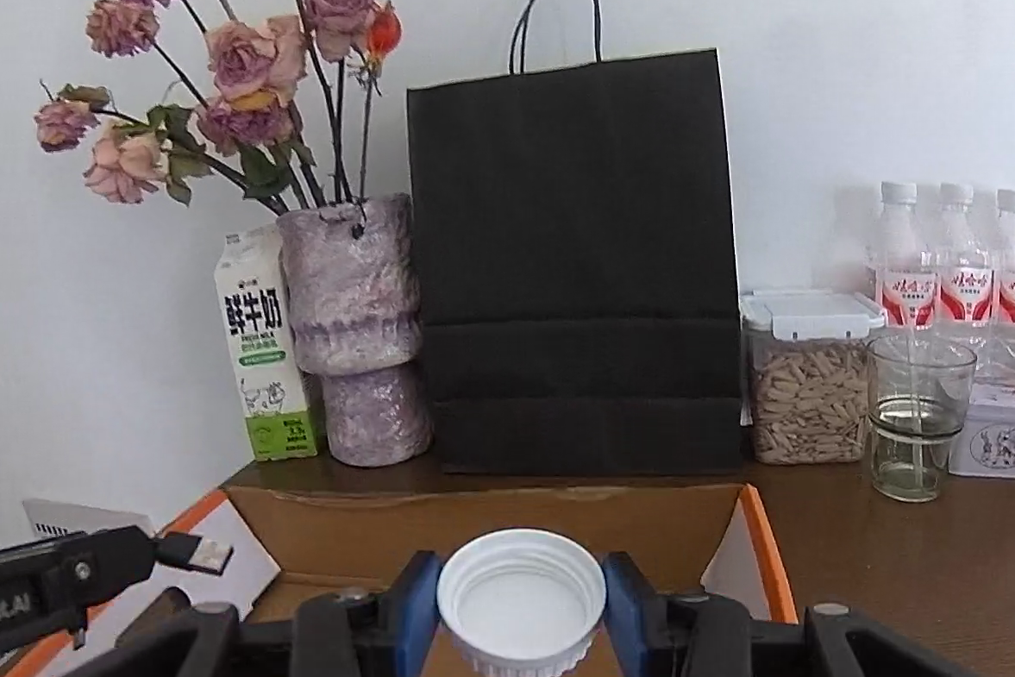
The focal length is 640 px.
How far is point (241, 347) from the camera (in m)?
0.596
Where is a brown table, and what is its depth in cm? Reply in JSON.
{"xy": [953, 586], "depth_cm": 31.5}
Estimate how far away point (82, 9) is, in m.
0.608
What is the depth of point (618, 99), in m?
0.437
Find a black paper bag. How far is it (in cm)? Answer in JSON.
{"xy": [578, 259], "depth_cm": 48.5}
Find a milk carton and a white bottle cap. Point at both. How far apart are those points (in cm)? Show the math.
Milk carton: at (267, 362), depth ≈ 60.1 cm
White bottle cap: at (519, 604), depth ≈ 12.8 cm
Difference in the image plane ≈ 26.8 cm
Depth difference = 60.1 - 12.8 = 47.3 cm
Distance = √(difference in the image plane² + depth difference²) = √(26.8² + 47.3²) = 54.4 cm
